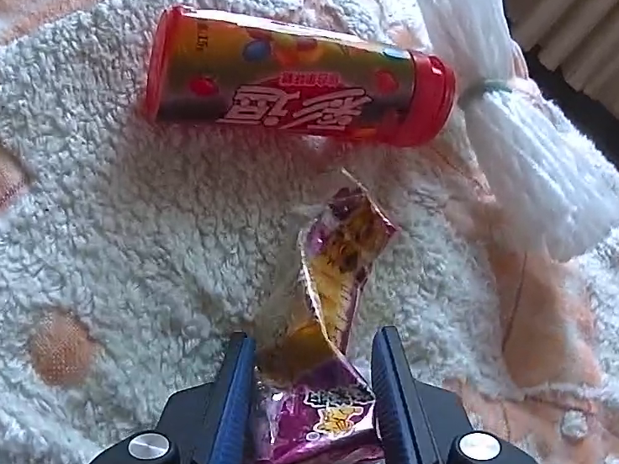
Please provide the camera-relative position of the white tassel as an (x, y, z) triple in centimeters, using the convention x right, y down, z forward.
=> [7.5, -1.5, 14.9]
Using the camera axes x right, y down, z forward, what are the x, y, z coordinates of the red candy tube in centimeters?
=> [-2.3, -4.1, 12.7]
